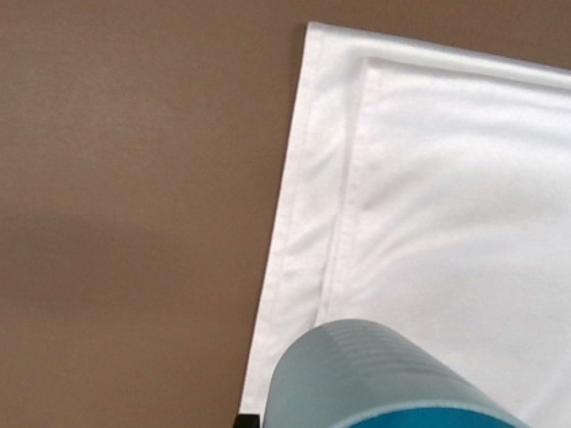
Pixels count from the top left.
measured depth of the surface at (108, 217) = 362 millimeters
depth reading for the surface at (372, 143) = 361 millimeters
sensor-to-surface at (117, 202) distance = 361 millimeters
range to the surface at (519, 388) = 391 millimeters
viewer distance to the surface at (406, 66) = 355 millimeters
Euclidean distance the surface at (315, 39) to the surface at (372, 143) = 77 millimeters
